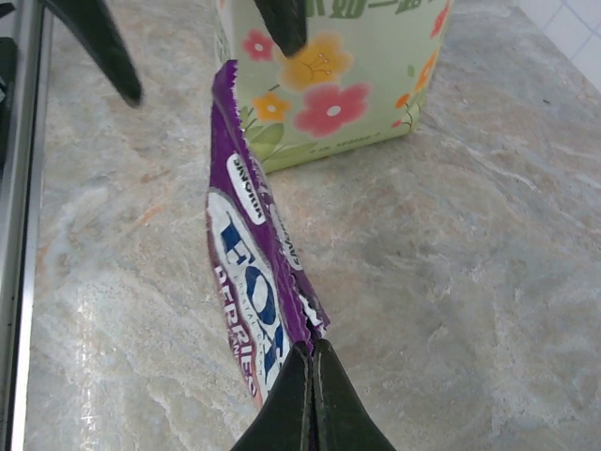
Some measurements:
the spot at pixel (x=130, y=280) camera range:
31 centimeters
the spot at pixel (x=98, y=93) vs the spot at pixel (x=49, y=426) nearer camera:
the spot at pixel (x=49, y=426)
d(the spot at pixel (x=130, y=280), the spot at pixel (x=49, y=426)):
11 centimeters
shallower of the spot at pixel (x=41, y=81) and the spot at pixel (x=238, y=402):
the spot at pixel (x=238, y=402)
farther from lens, the spot at pixel (x=65, y=50) or the spot at pixel (x=274, y=290):
the spot at pixel (x=65, y=50)
the spot at pixel (x=274, y=290) / the spot at pixel (x=41, y=81) distance:
47 centimeters
